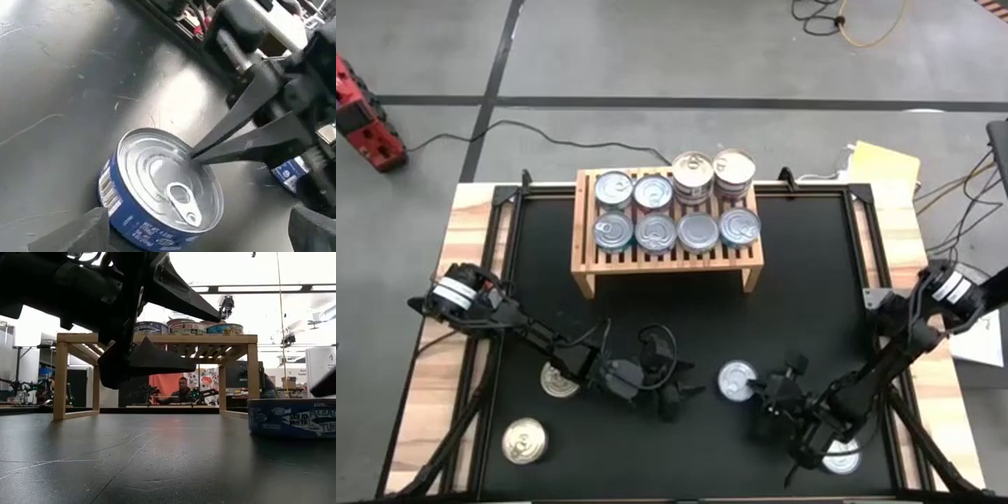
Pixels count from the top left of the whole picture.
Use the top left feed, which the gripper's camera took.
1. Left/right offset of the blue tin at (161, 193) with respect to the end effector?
1.7 cm to the left
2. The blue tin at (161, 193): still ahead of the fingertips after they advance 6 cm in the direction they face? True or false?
true
